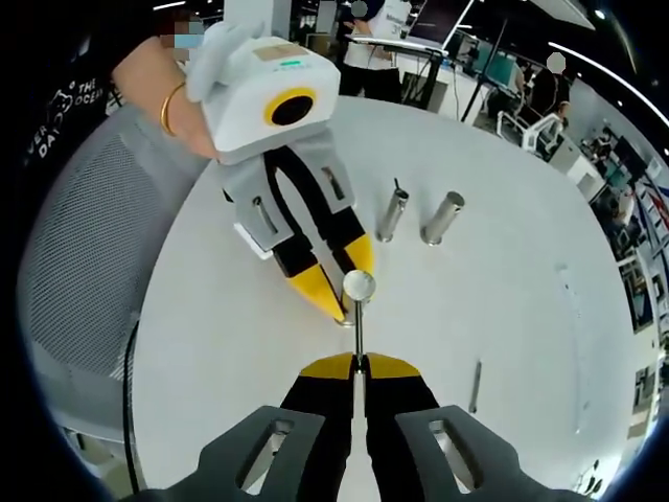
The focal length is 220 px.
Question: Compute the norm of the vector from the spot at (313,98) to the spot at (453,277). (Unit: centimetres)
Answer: 21.0 centimetres

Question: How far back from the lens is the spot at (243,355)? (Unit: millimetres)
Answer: 157 millimetres

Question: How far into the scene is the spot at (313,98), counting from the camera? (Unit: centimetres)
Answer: 9.0 centimetres

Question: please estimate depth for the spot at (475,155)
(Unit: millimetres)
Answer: 376 millimetres

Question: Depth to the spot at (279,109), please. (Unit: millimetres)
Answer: 86 millimetres

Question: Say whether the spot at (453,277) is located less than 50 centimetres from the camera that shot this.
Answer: yes

